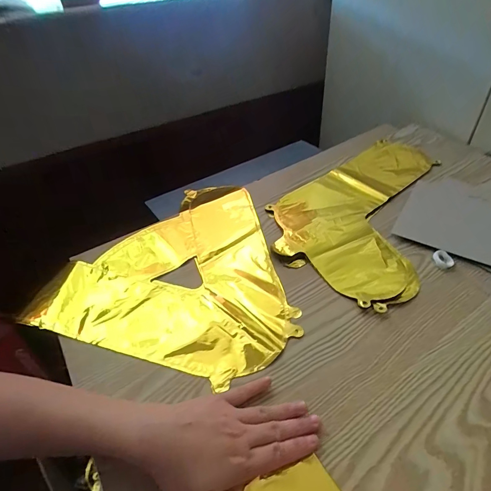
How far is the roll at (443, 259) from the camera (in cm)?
45.3
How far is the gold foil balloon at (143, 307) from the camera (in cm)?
48.7
